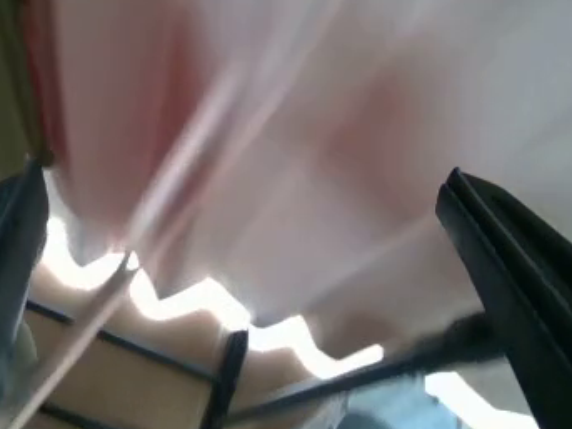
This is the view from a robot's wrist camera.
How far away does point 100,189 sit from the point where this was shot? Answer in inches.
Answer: Somewhere near 32.4 inches.
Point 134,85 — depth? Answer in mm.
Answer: Approximately 594 millimetres.
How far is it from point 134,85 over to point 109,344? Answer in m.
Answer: About 0.592 metres, straight-line.
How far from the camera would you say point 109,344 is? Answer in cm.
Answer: About 100.4 centimetres from the camera.
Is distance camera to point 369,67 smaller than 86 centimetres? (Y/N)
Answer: Y
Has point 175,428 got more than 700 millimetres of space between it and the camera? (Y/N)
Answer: Y
